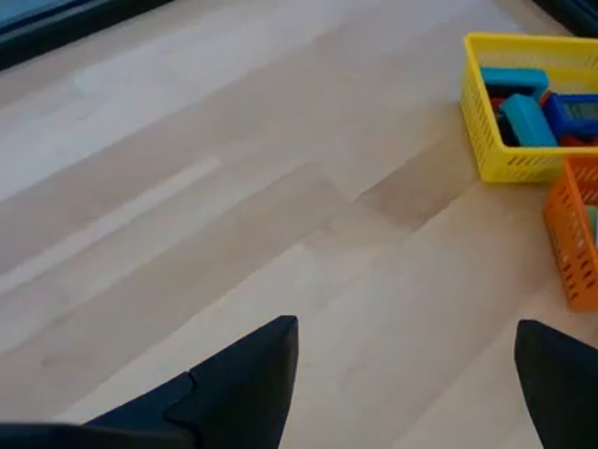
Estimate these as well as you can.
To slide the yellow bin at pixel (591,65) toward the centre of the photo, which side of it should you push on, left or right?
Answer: right
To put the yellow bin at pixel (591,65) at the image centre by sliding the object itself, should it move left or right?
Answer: left
